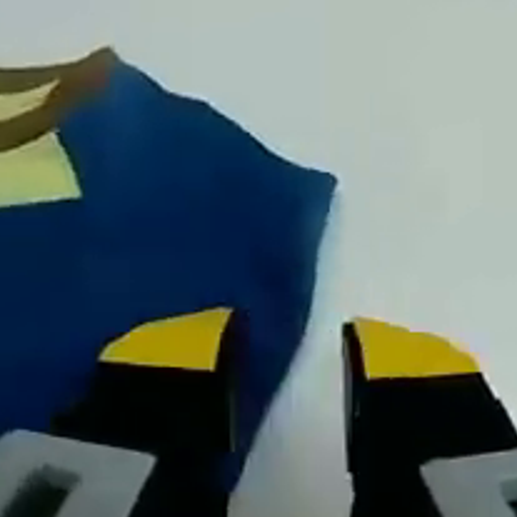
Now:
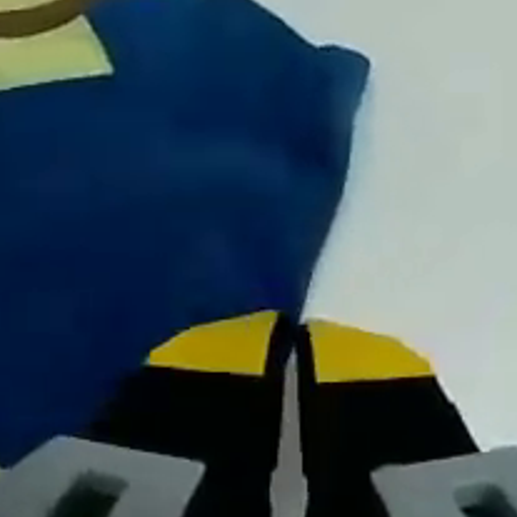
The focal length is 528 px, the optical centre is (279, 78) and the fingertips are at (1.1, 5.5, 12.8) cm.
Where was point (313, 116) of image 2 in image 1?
[279, 243]
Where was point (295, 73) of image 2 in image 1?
[262, 194]
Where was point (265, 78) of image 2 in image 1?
[232, 199]
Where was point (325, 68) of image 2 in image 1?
[292, 190]
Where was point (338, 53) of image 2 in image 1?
[304, 173]
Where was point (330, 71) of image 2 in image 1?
[297, 193]
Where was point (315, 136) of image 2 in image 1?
[281, 265]
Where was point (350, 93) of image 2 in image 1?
[316, 217]
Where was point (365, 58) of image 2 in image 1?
[332, 176]
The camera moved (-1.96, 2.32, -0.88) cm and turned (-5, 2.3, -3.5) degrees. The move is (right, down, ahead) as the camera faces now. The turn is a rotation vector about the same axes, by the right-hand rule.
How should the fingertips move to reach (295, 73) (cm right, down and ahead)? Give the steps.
In image 1: (262, 194)
Lens distortion: small
Without the rotation = (262, 194) rotated by (5, -2.3, 3.5) degrees = (236, 145)
Disparity in y = 145 − 73 = 72 px
Pixels from centre = 145 − 78 = 67 px
Depth = (focal length × move down − pixels from centre × move ahead) ÷ disparity = (528 × 2.32 − 67 × (-0.88)) ÷ 72 = (1224.96 − (-58.96)) ÷ 72 = 1283.92 ÷ 72 = 17.8 cm
Right of the camera = (x − centre x) × depth ÷ focal length = (295 − 279) × 17.8 ÷ 528 = 0.5 cm
Down from the camera = (y − centre y) × depth ÷ focal length = (73 − 78) × 17.8 ÷ 528 = -0.2 cm
From the fingertips = (right, down, depth) − fingertips = (0.5, -0.2, 17.8) − (1.1, 5.5, 12.8) = (-0.6, -5.7, 5.0) cm
Between the fingers? no
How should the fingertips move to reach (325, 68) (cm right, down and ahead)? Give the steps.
In image 1: (292, 190)
Lens distortion: small
Without the rotation = (292, 190) rotated by (5, -2.3, 3.5) degrees = (265, 143)
Disparity in y = 143 − 68 = 75 px
Pixels from centre = 143 − 78 = 65 px
Depth = (focal length × move down − pixels from centre × move ahead) ÷ disparity = (528 × 2.32 − 65 × (-0.88)) ÷ 75 = (1224.96 − (-57.2)) ÷ 75 = 1282.16 ÷ 75 = 17.1 cm
Right of the camera = (x − centre x) × depth ÷ focal length = (325 − 279) × 17.1 ÷ 528 = 1.5 cm
Down from the camera = (y − centre y) × depth ÷ focal length = (68 − 78) × 17.1 ÷ 528 = -0.3 cm
From the fingertips = (right, down, depth) − fingertips = (1.5, -0.3, 17.1) − (1.1, 5.5, 12.8) = (0.4, -5.8, 4.3) cm
Between the fingers? no
